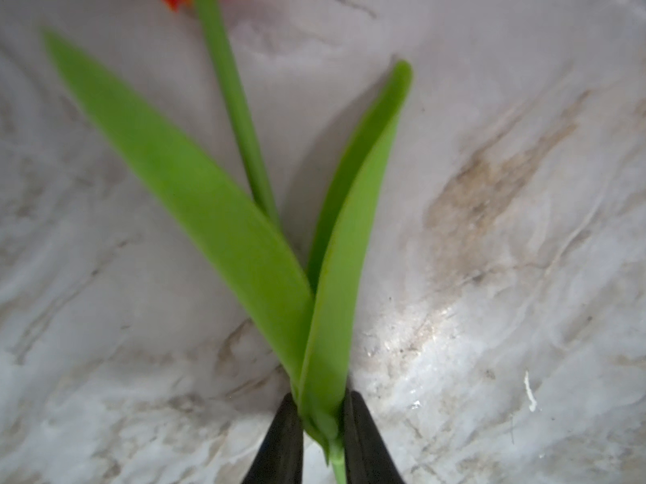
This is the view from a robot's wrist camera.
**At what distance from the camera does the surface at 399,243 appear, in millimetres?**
Around 82 millimetres.

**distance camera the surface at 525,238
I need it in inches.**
Around 3 inches.

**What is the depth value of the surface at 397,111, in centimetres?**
Around 7 centimetres.

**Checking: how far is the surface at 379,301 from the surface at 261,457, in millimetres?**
Around 50 millimetres.

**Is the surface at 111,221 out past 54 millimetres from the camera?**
Yes.

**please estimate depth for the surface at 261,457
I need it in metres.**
Around 0.06 metres.

